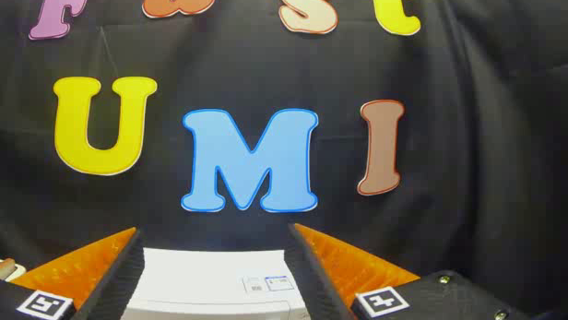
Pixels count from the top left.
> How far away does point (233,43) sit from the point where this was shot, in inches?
29.1 in.
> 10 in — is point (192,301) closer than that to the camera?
Nope.
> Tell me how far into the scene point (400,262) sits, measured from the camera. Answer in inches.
34.0 in.
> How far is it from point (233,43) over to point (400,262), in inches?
35.4 in.
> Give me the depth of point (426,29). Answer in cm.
85.2 cm.
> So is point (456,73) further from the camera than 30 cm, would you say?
Yep.
